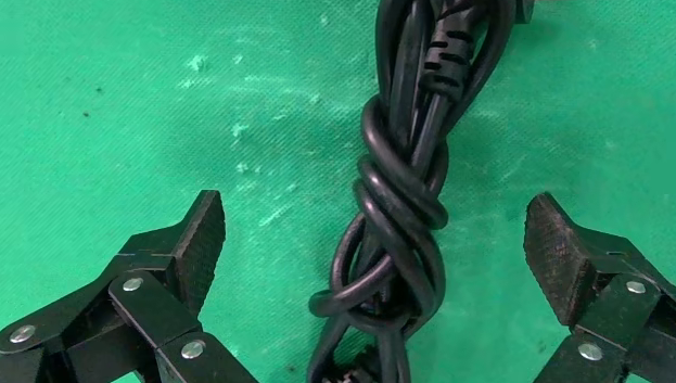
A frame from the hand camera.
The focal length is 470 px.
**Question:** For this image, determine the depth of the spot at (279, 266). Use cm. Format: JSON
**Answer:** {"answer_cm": 19.6}

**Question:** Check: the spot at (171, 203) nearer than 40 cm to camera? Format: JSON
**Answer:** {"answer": true}

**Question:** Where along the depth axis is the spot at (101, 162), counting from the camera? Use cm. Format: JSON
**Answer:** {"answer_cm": 19.5}

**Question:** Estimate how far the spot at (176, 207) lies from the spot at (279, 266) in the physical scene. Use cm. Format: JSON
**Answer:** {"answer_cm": 4.9}

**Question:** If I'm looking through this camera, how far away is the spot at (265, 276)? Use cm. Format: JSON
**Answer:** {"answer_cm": 19.8}

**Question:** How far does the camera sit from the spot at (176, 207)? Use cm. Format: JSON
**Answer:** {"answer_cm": 19.5}

